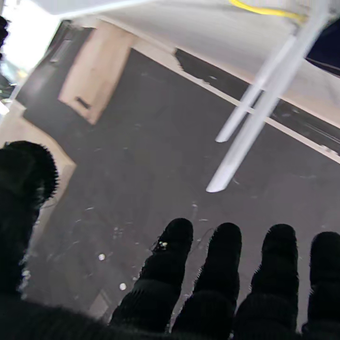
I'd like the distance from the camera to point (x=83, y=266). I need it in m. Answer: Roughly 0.825 metres from the viewpoint.
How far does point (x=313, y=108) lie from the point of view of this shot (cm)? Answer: I'd estimate 51.5 centimetres.
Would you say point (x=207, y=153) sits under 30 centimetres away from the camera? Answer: no
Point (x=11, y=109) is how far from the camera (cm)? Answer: 111.7 centimetres or so.
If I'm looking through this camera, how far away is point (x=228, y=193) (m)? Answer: Estimated at 0.609 metres.
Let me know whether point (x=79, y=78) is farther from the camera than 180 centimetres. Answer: no
